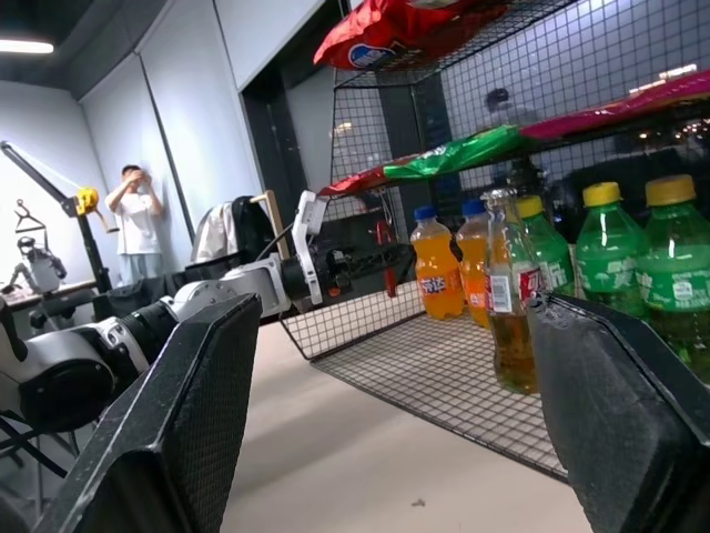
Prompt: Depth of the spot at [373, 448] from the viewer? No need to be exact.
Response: The spot at [373, 448] sits about 35 cm away.

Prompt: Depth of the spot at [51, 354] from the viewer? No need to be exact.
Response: The spot at [51, 354] sits about 34 cm away.

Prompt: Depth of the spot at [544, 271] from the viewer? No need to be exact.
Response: The spot at [544, 271] sits about 41 cm away.

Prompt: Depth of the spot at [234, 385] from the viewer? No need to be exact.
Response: The spot at [234, 385] sits about 8 cm away.

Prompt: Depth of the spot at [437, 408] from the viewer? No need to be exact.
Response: The spot at [437, 408] sits about 39 cm away.

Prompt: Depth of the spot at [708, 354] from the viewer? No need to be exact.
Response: The spot at [708, 354] sits about 32 cm away.

